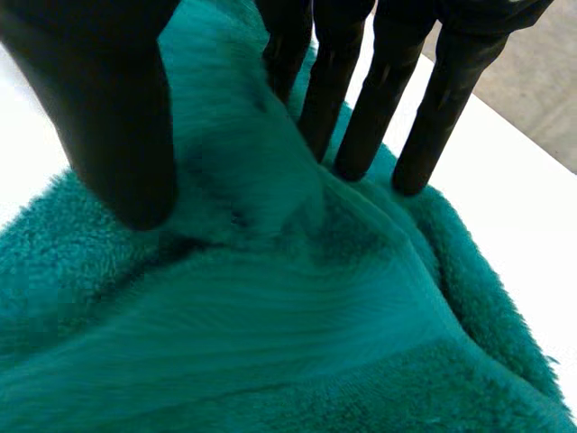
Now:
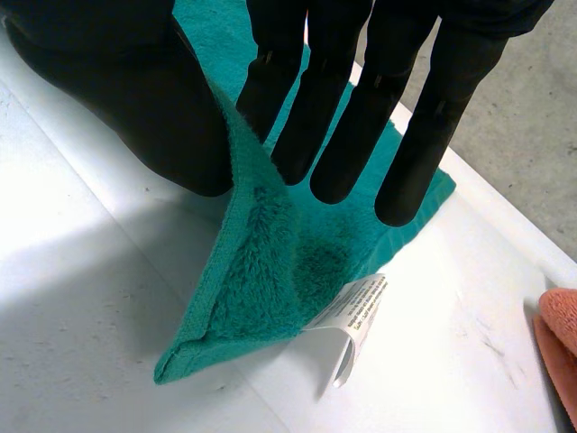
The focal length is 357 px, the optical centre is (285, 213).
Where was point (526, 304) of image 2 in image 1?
out of view
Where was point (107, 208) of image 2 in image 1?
out of view
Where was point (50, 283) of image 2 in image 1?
out of view
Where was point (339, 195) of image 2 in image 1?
moved
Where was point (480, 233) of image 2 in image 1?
out of view
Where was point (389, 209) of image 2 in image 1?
moved
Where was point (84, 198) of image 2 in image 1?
out of view
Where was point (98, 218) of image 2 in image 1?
out of view
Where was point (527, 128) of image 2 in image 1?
out of view
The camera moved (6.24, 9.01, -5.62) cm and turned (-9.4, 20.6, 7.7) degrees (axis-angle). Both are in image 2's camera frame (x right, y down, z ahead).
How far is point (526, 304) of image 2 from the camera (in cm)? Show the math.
Match in image 1: out of view, so can't triangulate
Depth ~ 30.2 cm
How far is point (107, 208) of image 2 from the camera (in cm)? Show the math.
Match in image 1: out of view, so can't triangulate
Depth ~ 14.0 cm
